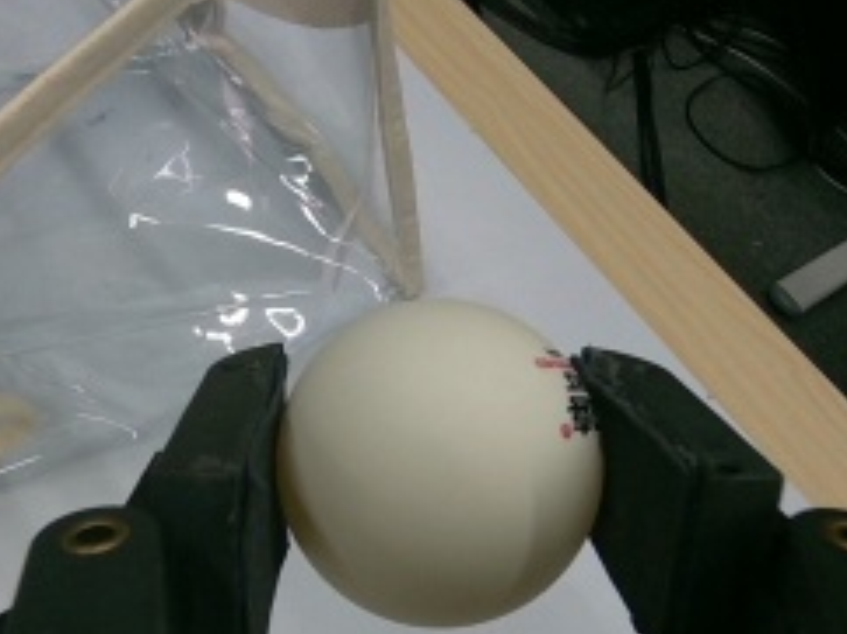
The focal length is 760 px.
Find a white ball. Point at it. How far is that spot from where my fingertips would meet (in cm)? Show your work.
Where the fingertips would meet: pixel (429, 407), depth: about 11.2 cm
White ball: pixel (442, 457), depth: about 8.1 cm
Forward = object depth - fingertip depth = 8.1 - 11.2 = -3.1 cm
Right of the fingertips: about -0.1 cm
Down from the fingertips: about 0.3 cm
Total distance = sqrt(forward^2 + right^2 + down^2) = sqrt((-3.1)^2 + (-0.1)^2 + 0.3^2) = 3.1 cm
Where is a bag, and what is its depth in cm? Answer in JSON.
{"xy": [64, 243], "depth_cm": 35.0}
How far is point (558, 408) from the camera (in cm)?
8.6
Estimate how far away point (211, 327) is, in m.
0.34
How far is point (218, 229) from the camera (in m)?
0.37
